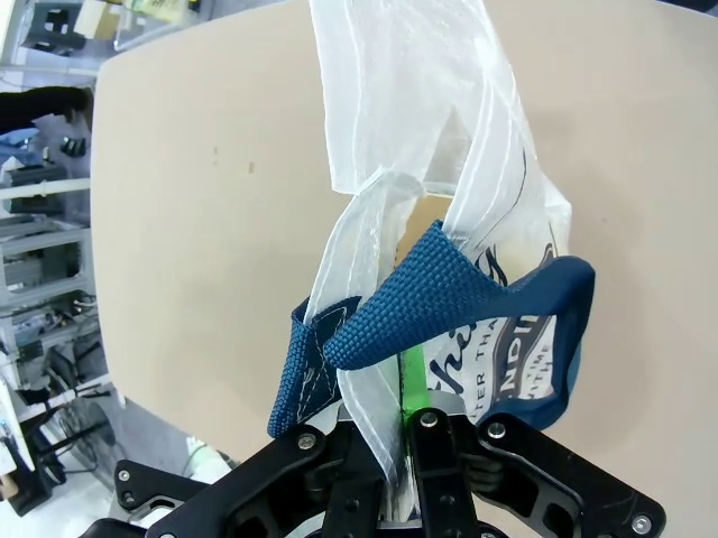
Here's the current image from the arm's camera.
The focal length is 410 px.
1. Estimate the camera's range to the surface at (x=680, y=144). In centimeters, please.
It's 25 centimeters away.
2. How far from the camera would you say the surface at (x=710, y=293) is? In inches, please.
Somewhere near 10 inches.
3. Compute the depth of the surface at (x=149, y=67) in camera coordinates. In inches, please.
Around 18 inches.
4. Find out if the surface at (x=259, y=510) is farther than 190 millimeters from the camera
No
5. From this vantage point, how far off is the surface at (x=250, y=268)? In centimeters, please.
Depth: 43 centimeters.
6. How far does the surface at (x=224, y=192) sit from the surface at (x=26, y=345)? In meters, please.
roughly 1.61 meters
